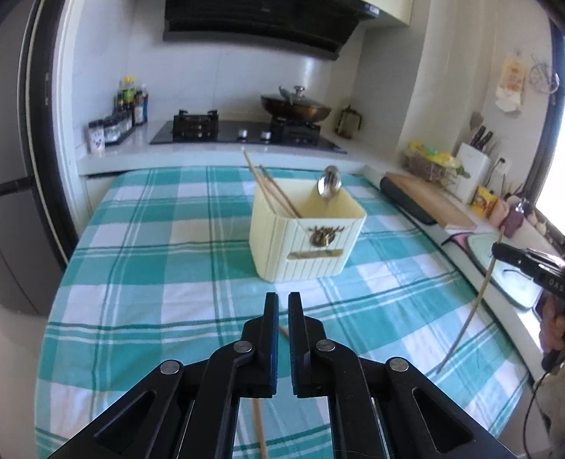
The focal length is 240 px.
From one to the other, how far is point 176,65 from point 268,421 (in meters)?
1.319

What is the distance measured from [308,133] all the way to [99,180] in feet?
2.705

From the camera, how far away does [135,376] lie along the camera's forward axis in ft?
0.656

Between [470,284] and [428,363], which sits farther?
[470,284]

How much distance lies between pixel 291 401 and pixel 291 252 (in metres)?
0.204

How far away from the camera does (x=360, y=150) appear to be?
1.037 meters

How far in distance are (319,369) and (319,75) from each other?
1.382 metres

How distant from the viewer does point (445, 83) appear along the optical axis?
2.469ft

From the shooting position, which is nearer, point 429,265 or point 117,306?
point 117,306

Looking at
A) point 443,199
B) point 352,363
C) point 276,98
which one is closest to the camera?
point 352,363

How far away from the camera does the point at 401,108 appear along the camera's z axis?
87.4cm

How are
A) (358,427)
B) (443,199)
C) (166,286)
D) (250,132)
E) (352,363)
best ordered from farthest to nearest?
1. (250,132)
2. (443,199)
3. (166,286)
4. (352,363)
5. (358,427)

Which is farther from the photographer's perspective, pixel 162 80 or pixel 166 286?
pixel 162 80

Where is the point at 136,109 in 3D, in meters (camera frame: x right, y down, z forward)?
(-0.665, -0.562, 0.832)

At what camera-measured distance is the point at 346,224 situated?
337mm

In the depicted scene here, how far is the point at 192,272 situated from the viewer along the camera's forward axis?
0.357 meters

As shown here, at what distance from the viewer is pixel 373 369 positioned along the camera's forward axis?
65mm

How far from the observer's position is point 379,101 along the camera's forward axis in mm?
1001

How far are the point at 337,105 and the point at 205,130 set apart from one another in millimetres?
814

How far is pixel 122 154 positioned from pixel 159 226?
36.0 cm

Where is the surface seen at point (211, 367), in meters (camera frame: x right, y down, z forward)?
(-0.023, 0.043, 0.063)

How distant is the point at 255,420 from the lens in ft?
0.640

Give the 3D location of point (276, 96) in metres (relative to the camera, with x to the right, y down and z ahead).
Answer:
(-0.022, -0.557, 0.874)
